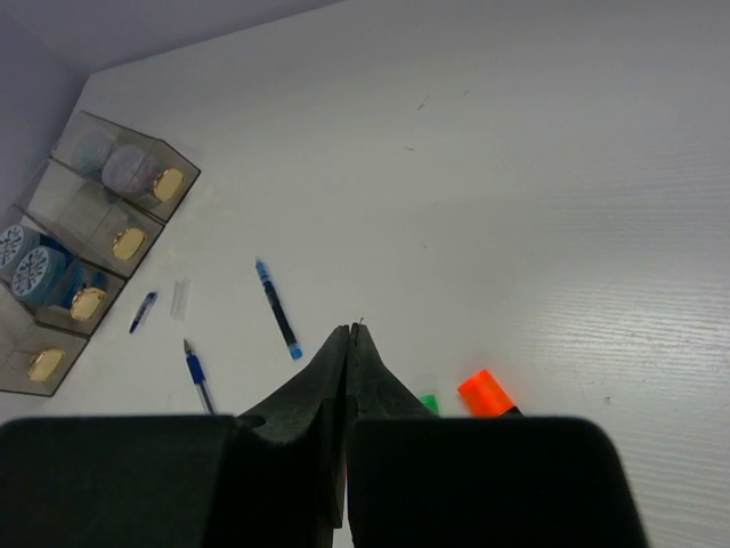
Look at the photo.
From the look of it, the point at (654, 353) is 28.6 centimeters from the camera.
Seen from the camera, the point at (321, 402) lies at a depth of 8.4 centimeters.
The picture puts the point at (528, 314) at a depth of 32.7 centimeters.
